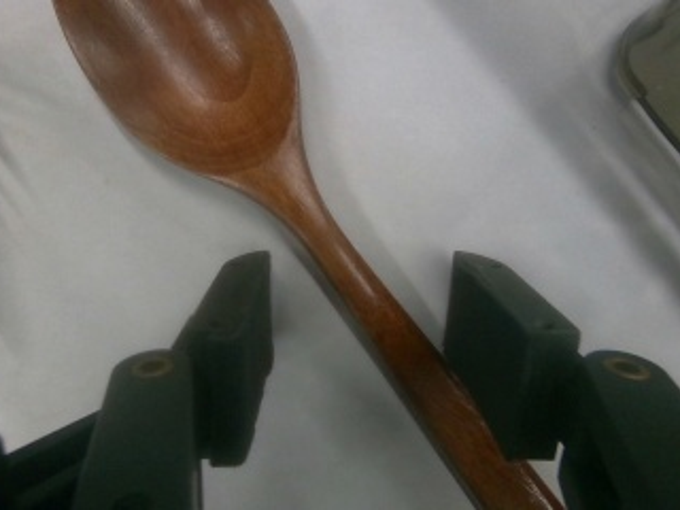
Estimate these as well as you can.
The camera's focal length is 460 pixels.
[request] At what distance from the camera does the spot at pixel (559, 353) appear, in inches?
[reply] 2.7 inches.
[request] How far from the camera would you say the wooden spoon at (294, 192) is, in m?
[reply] 0.099 meters.
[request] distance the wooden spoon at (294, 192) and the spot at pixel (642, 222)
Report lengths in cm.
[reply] 8.3 centimeters.
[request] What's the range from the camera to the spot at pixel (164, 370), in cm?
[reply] 6.3 centimeters.
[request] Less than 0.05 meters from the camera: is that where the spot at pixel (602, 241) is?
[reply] No.
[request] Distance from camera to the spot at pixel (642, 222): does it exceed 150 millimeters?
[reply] No.
